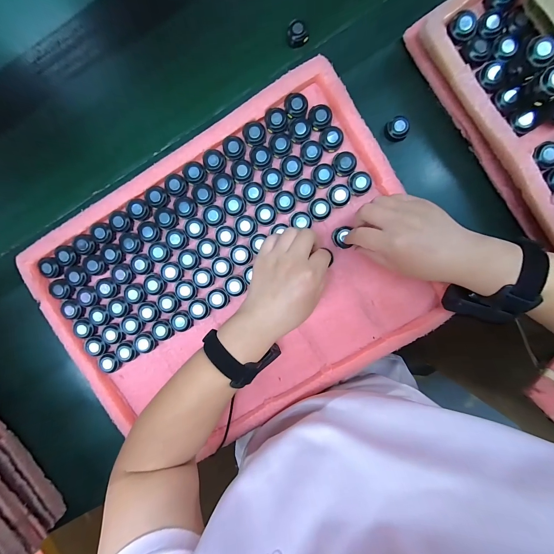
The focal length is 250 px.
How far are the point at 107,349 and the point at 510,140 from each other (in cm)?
58.2

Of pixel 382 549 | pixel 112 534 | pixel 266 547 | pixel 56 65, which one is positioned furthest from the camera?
pixel 56 65

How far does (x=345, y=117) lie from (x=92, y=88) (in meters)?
0.393

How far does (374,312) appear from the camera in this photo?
34.2 centimetres

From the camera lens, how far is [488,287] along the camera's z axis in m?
0.247

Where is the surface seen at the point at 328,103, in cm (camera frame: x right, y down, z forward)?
(6.7, -22.6, 32.3)

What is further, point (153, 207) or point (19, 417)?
point (19, 417)

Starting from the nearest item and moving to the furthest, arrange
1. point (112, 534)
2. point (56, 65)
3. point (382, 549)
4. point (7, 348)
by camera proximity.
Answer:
point (382, 549) → point (112, 534) → point (56, 65) → point (7, 348)

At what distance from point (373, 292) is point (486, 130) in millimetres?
233

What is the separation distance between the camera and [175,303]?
0.343 m

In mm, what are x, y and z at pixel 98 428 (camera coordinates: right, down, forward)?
(-334, 283, 463)

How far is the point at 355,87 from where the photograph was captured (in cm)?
34.5

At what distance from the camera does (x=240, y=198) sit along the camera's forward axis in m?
0.330

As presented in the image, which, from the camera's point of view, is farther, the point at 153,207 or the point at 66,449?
the point at 66,449

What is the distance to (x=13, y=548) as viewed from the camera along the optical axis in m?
0.316

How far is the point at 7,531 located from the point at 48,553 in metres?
0.239

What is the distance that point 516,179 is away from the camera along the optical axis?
11.82 inches

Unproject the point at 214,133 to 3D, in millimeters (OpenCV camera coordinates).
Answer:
(-82, -187, 324)

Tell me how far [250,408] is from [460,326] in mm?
662

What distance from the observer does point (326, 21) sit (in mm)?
336

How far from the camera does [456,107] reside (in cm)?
31.0

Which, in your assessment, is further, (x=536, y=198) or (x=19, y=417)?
(x=19, y=417)

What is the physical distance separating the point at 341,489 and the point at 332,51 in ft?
1.663
